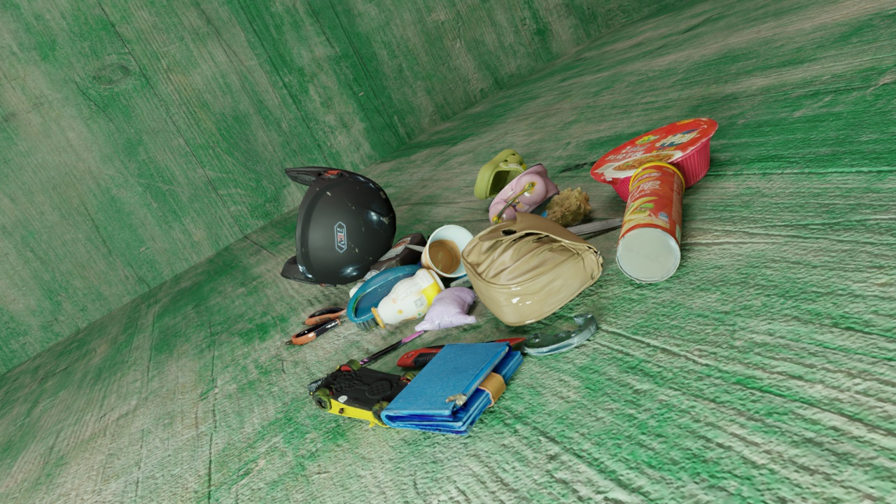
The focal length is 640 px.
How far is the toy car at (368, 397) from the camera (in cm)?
74.3
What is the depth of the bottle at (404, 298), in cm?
94.9
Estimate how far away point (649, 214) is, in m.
0.75
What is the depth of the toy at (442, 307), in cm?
88.0
